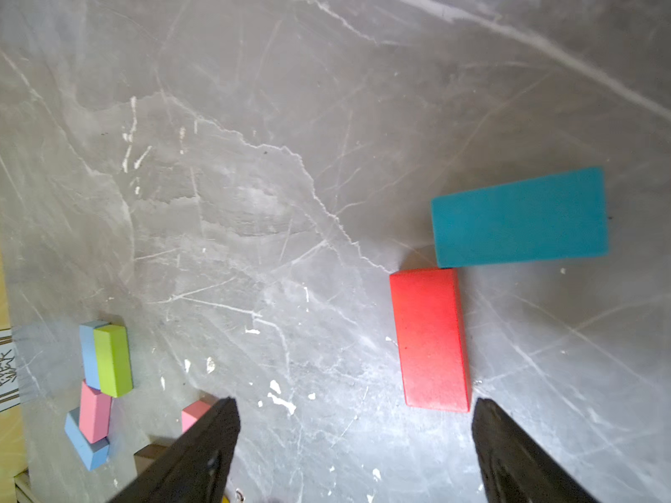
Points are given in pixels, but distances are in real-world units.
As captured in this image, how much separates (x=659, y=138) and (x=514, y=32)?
0.214 feet

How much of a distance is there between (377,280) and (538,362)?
7.9cm

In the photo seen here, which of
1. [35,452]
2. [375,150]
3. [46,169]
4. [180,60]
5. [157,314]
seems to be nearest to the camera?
[375,150]

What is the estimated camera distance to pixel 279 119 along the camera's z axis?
0.573ft

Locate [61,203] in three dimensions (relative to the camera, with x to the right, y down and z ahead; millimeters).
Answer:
(-300, -49, 326)

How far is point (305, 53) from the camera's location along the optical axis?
0.16 m

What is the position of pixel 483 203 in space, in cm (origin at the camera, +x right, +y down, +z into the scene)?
(5.9, -1.8, 11.1)

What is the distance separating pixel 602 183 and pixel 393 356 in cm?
11.2

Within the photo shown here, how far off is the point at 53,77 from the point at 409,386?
43.4 centimetres

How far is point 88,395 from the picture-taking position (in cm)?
30.4

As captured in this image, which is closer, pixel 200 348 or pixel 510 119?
pixel 510 119

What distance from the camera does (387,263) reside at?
5.86 inches

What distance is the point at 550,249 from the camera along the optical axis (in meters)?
0.10

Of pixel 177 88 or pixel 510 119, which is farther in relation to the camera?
pixel 177 88

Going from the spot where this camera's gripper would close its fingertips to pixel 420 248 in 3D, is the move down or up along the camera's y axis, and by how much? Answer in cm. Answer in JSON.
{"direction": "up", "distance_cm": 5.2}

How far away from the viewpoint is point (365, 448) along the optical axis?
0.541ft

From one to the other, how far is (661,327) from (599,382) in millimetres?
29

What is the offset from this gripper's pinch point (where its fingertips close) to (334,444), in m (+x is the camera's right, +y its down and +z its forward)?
(-0.006, 0.061, 0.081)

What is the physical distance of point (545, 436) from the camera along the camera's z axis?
0.390 feet

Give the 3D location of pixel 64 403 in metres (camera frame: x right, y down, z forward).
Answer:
(-0.342, 0.180, 0.376)

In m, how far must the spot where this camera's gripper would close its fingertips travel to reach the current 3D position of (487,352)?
0.07

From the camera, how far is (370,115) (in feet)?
0.48

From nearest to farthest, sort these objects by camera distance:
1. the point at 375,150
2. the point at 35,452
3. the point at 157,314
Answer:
the point at 375,150, the point at 157,314, the point at 35,452

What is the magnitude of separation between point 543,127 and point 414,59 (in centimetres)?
6.5

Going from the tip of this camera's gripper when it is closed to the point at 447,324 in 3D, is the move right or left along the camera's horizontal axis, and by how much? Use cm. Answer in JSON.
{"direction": "right", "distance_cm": 4.4}

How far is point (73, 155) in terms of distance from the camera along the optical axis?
303 millimetres

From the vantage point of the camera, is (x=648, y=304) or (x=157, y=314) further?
(x=157, y=314)
